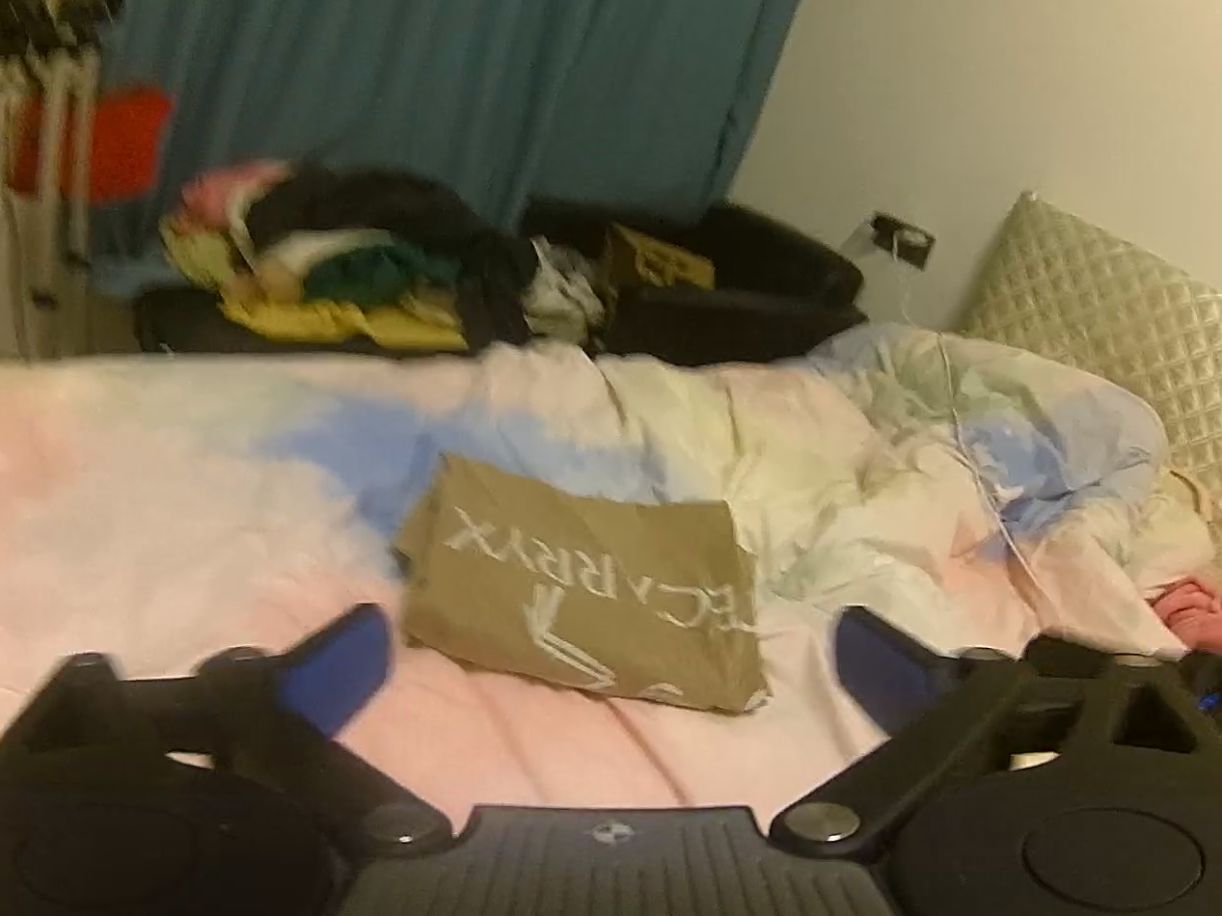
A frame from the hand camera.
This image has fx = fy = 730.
longest side of the tan shirt: 0.308 m
est. distance the tan shirt at pixel column 587, row 589 to the bed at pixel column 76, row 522: 0.436 m
camera range to the tan shirt: 0.558 m
